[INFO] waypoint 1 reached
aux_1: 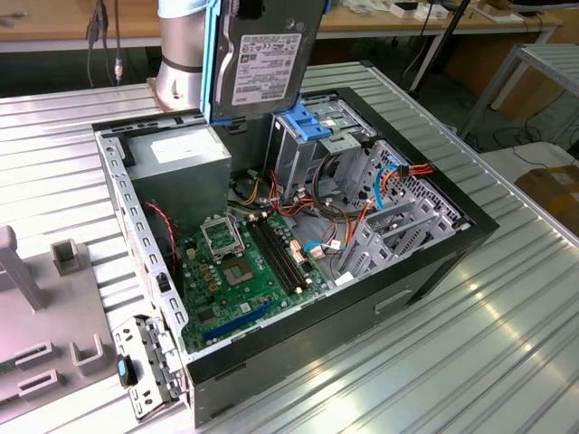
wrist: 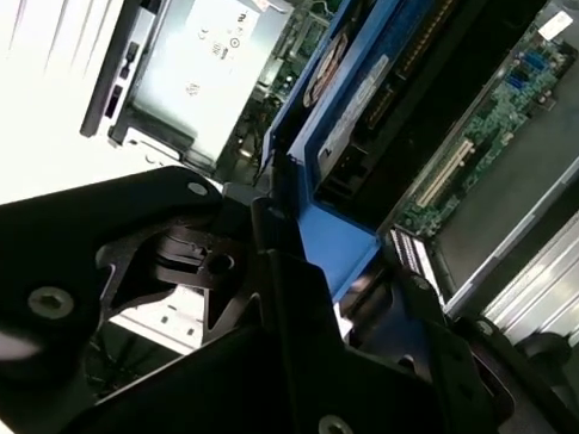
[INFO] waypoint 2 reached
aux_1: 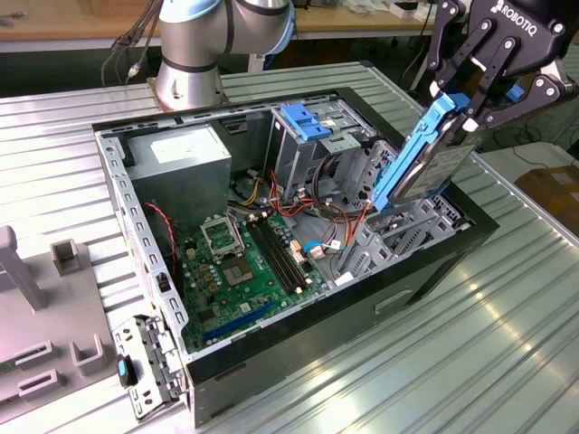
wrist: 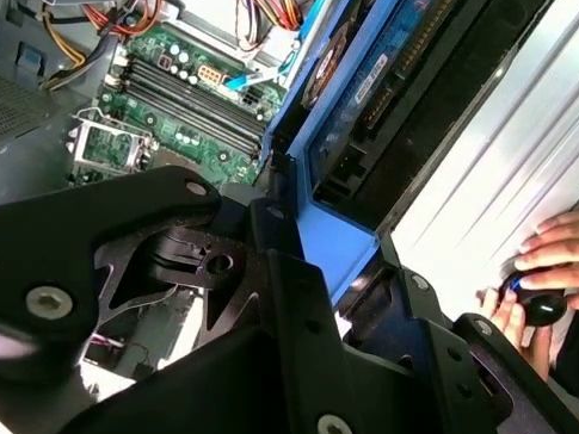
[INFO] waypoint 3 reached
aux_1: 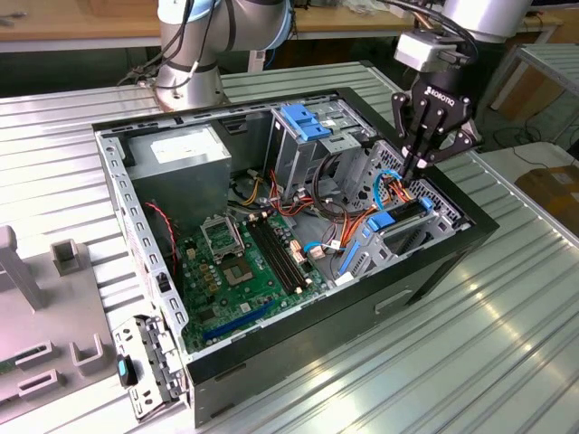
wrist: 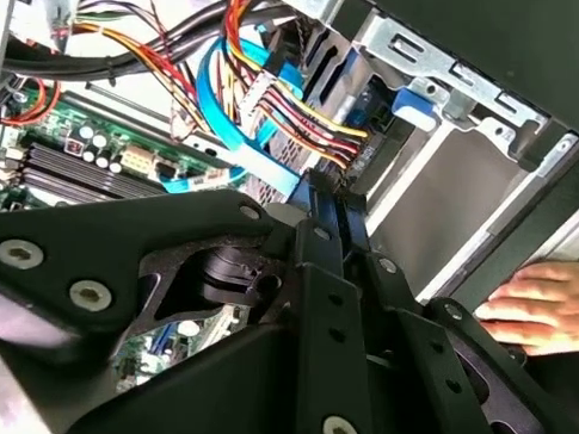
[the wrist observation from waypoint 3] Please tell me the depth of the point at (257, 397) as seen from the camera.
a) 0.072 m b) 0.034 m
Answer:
a) 0.072 m
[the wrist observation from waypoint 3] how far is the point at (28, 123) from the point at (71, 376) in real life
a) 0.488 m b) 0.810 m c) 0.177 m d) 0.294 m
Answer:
d) 0.294 m
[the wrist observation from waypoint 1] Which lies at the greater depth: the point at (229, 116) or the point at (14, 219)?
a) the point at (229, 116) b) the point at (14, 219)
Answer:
a) the point at (229, 116)
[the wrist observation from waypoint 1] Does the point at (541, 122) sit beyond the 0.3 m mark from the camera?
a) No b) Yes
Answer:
b) Yes
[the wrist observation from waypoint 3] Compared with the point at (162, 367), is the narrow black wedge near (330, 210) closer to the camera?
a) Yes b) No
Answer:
a) Yes
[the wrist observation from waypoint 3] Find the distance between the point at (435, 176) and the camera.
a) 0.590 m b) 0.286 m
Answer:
b) 0.286 m
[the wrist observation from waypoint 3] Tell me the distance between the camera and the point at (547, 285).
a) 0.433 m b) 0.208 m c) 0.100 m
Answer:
a) 0.433 m
